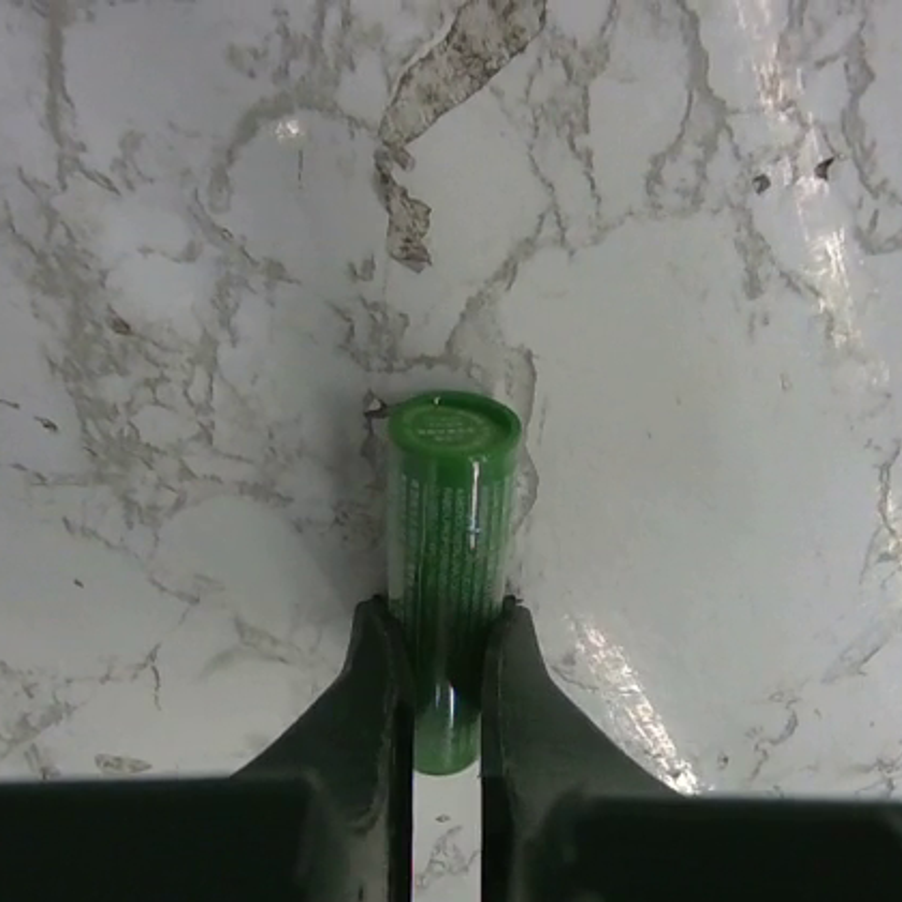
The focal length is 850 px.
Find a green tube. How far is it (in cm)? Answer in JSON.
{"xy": [456, 441], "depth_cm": 11.7}
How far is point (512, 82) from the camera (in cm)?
10.4
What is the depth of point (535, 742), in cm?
8.7
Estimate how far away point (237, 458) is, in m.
0.13
